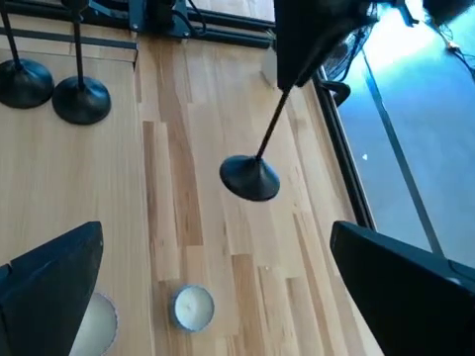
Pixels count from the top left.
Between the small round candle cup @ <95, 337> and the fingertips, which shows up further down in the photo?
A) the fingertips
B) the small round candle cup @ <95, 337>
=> B
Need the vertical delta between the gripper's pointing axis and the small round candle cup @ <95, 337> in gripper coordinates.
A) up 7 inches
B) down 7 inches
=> B
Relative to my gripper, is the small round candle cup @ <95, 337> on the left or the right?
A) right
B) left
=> B
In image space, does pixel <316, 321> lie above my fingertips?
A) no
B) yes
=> A
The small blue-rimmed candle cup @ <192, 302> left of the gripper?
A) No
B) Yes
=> B
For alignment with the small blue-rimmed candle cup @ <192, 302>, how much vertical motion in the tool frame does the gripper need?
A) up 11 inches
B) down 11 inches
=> B
